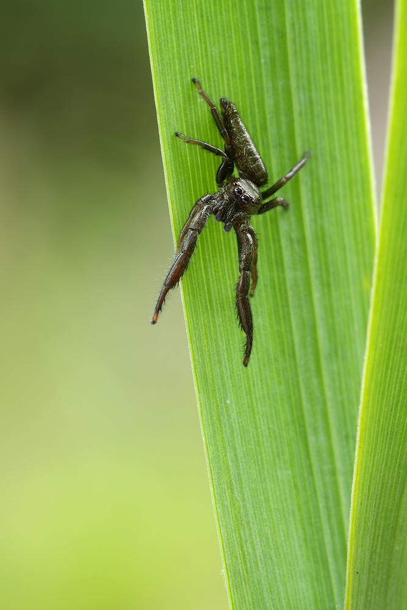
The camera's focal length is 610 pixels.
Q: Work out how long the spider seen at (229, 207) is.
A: 1.8 centimetres
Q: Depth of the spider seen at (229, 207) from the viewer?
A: 4.4 centimetres
